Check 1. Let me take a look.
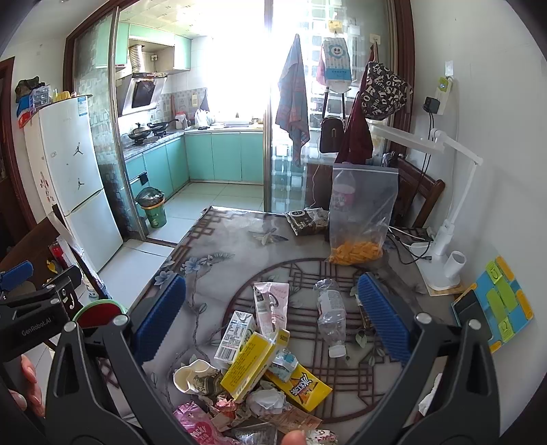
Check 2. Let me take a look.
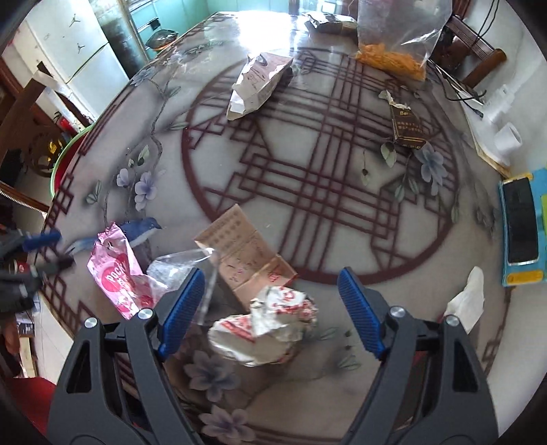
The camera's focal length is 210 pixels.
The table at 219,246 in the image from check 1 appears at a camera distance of 61.2 cm.
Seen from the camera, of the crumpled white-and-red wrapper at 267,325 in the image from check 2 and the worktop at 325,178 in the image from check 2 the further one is the worktop.
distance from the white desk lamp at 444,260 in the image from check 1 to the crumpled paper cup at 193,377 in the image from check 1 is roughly 72.2 cm
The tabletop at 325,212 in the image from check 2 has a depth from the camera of 21.9 cm.
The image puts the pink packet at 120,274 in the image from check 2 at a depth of 18.8 cm.
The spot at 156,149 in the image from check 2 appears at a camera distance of 25.1 cm.
